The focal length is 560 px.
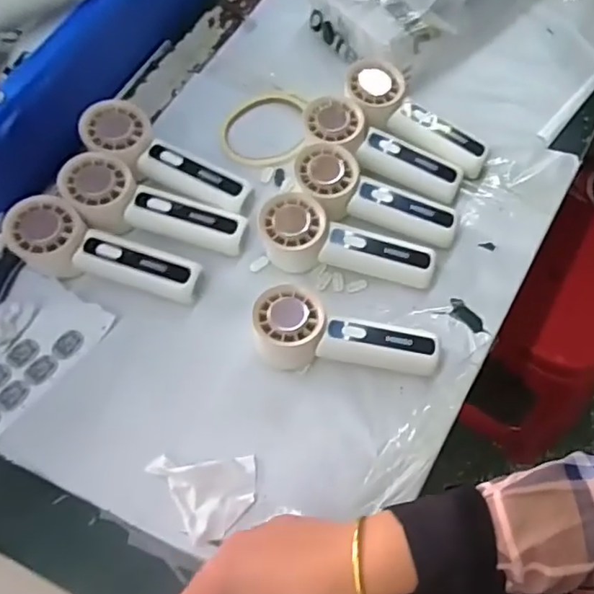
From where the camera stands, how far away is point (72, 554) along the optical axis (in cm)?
47.5

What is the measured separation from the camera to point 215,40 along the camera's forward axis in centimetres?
67.2

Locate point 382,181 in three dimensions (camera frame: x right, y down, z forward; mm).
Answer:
(84, -107, 529)

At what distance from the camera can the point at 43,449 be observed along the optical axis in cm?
50.1

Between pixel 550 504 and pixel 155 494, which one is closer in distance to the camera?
pixel 550 504

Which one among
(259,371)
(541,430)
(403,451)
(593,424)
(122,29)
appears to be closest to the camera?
(403,451)

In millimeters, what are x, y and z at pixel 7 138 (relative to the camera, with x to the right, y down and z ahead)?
(-237, -133, 553)

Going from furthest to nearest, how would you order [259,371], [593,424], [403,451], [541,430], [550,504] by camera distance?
1. [593,424]
2. [541,430]
3. [259,371]
4. [403,451]
5. [550,504]

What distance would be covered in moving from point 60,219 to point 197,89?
21.2cm

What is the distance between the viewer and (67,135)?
2.024ft

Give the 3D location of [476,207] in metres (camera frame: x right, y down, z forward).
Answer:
(0.182, -0.088, 0.540)

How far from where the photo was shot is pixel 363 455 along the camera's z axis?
1.506 ft

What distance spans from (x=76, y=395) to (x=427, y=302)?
0.312 metres

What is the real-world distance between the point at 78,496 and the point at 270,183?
1.055 feet

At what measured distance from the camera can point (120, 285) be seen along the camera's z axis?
0.543m

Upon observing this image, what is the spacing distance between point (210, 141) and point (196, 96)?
79mm

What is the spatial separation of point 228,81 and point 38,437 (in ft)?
1.298

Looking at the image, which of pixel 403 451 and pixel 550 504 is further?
pixel 403 451

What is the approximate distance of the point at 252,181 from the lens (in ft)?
1.873

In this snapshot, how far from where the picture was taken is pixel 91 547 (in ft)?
1.543

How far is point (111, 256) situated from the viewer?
0.523m

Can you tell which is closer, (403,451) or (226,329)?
(403,451)

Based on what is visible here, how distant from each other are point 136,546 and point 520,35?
64.6cm
